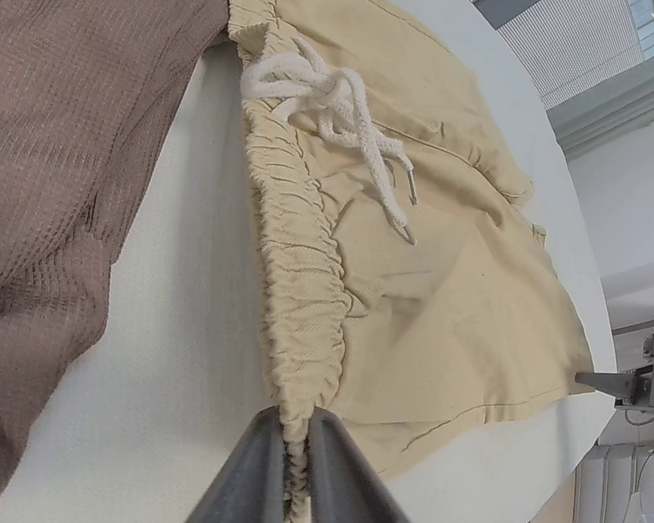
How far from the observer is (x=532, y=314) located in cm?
32.3

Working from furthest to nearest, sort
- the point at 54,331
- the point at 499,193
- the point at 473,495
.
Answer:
1. the point at 499,193
2. the point at 473,495
3. the point at 54,331

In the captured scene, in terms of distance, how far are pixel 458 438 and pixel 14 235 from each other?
10.48 inches

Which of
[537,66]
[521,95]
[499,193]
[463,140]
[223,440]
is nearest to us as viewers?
[223,440]

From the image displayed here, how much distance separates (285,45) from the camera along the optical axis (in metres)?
0.146

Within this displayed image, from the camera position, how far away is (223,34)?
15.9cm

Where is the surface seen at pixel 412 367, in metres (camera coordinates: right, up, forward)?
(0.047, -0.057, 0.175)

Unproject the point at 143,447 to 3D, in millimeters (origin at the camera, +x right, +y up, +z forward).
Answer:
(-62, -66, 97)

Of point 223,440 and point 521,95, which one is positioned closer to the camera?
point 223,440

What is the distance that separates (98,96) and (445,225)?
221mm

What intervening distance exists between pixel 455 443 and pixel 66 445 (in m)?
0.225

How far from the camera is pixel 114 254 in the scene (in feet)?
0.344

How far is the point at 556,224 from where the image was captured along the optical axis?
579 millimetres

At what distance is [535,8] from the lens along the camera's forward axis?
3.516 ft

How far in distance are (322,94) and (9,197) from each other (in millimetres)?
130

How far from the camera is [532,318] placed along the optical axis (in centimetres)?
32.1

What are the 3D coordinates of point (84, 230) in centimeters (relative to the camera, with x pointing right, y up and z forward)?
(-8.1, 1.0, 9.4)

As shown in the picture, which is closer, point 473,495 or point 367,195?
point 367,195

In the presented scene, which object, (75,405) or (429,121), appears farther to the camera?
(429,121)

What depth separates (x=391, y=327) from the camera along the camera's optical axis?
165mm

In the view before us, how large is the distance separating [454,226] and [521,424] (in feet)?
0.703

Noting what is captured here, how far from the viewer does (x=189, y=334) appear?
0.121 m

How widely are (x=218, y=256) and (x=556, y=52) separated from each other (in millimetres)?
1906
